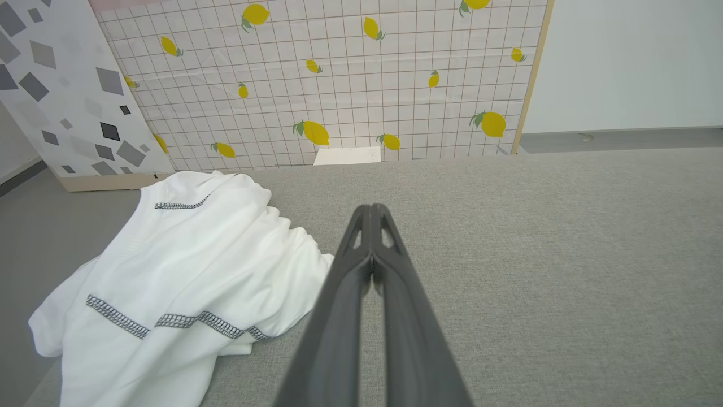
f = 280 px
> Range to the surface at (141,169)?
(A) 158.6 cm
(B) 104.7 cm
(B) 104.7 cm
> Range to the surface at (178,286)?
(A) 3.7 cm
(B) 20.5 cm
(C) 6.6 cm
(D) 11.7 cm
(B) 20.5 cm
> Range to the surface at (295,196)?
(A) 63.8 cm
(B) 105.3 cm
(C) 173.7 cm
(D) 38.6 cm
(D) 38.6 cm
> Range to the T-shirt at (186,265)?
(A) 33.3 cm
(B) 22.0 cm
(B) 22.0 cm
